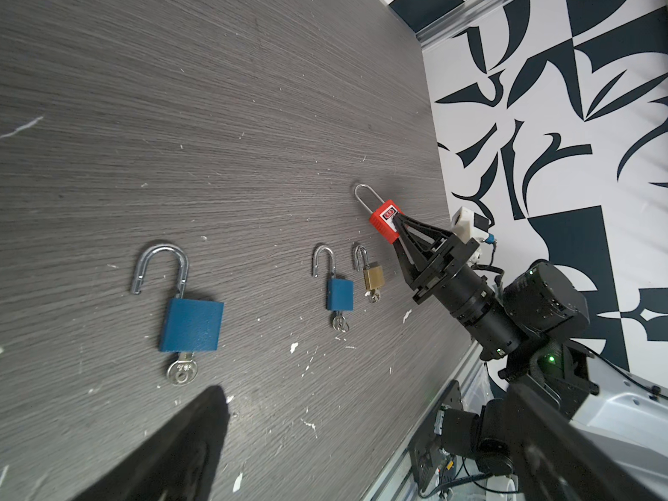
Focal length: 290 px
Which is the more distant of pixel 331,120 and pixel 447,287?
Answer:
Pixel 331,120
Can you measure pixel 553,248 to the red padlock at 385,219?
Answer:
47.5 centimeters
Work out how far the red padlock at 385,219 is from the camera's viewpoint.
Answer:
38.3 centimeters
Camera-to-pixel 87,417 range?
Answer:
19.0 centimeters
